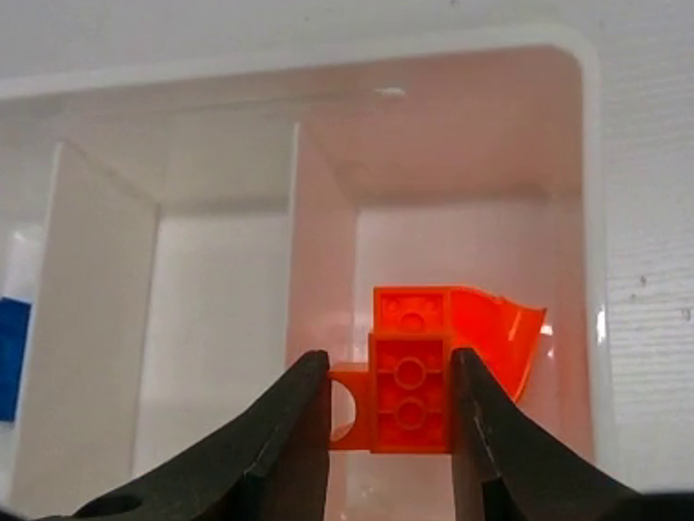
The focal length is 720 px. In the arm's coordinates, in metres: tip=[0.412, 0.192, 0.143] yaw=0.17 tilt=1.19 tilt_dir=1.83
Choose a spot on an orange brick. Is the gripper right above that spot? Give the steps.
Orange brick: pixel (410, 396)
Spot straight below the gripper: (391, 366)
Offset right in the image ≈ 0.005 m
Offset up in the image ≈ -0.007 m
Image right, in the arm's axes = (cos(yaw), sin(yaw)) = (cos(0.17), sin(0.17)) = (0.986, 0.169)
Image up, in the arm's axes = (-sin(yaw), cos(yaw)) = (-0.169, 0.986)
Move = offset right × image right + offset up × image up = 0.005 × (0.986, 0.169) + (-0.007) × (-0.169, 0.986) = (0.006, -0.006) m
Target = tip + move = (0.412, 0.192) + (0.006, -0.006) = (0.418, 0.186) m
Length of the move = √(0.006² + (-0.006)²) = 0.008 m
Lined up (within 0.02 m)? 0.008 < 0.02, so yes
